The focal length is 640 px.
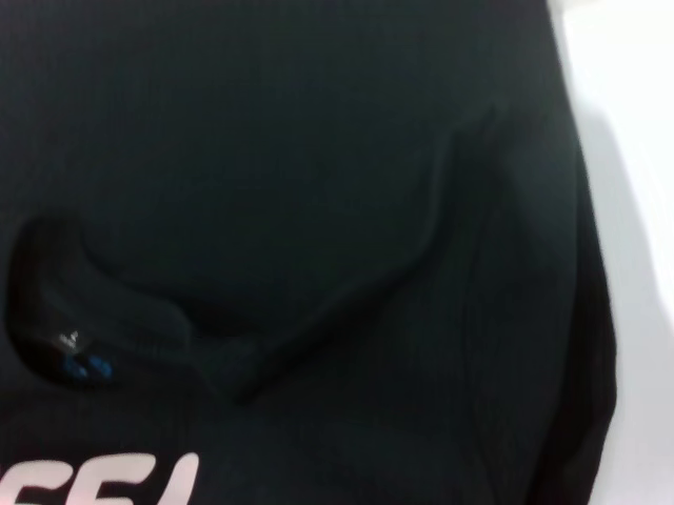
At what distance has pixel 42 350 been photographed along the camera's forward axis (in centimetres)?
34.7

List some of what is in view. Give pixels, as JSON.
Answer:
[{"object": "small label", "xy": [80, 362]}]

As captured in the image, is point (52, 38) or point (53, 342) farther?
point (52, 38)

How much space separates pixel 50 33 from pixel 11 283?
7.88 inches

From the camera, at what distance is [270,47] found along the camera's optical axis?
407 mm

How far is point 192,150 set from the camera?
15.33 inches

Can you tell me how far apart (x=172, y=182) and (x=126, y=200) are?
2.9 centimetres

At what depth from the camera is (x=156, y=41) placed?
16.57 inches

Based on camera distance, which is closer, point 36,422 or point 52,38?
point 36,422

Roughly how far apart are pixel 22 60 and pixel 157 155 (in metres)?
0.152

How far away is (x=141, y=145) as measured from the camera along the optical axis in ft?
1.299

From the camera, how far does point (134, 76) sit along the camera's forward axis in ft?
1.365

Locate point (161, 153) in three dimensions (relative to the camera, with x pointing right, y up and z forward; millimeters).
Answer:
(-112, 62, 392)

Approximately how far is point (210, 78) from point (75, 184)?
0.348 feet

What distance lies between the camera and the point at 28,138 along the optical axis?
0.424 m

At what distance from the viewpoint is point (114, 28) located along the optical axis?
43.8 cm

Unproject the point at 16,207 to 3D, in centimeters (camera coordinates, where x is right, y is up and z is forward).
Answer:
(-20.3, 2.9, 40.0)
